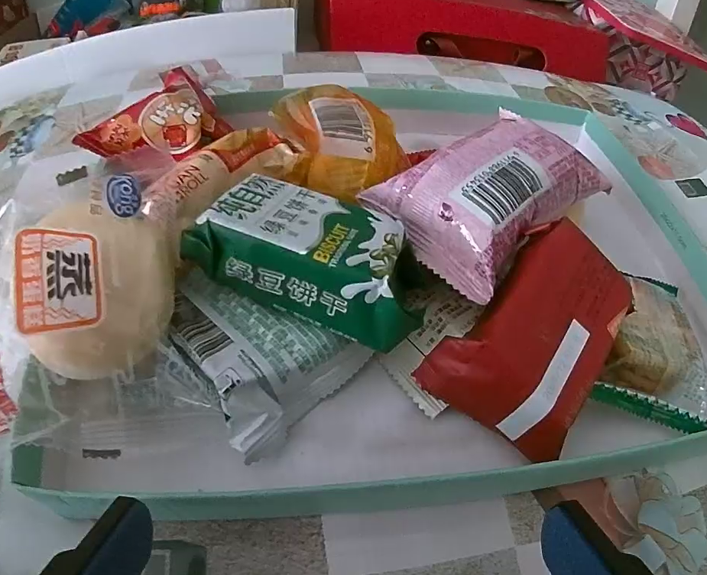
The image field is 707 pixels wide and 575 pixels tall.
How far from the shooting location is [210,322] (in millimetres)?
146

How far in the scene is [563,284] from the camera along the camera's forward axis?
0.146 metres

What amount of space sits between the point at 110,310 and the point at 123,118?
0.445 ft

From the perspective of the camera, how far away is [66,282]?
0.109 metres

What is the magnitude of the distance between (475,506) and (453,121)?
0.233m

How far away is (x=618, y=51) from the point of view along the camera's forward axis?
0.516m

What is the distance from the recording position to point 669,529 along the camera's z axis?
129 millimetres

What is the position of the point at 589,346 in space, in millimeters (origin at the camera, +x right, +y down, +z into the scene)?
(78, 17, 141)

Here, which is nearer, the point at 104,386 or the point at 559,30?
the point at 104,386

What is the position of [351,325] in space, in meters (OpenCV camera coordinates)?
(0.000, 0.011, 0.140)

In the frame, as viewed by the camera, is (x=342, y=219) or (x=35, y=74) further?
(x=35, y=74)

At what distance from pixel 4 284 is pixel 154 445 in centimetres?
7.6

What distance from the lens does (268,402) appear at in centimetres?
14.1

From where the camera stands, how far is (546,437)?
13.5 centimetres

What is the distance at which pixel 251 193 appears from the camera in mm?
153

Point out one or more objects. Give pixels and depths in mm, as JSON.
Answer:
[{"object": "green biscuit pack", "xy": [305, 268], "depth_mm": 133}, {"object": "shallow teal tray", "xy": [335, 501], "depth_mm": 126}, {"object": "grey-green pack", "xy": [259, 352], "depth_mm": 140}, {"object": "orange bag", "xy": [343, 138], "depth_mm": 187}, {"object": "wrapped bun", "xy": [91, 299], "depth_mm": 112}, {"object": "red pack", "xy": [534, 345], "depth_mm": 138}]

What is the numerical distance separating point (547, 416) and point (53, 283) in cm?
14.8

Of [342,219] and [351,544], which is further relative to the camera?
[342,219]
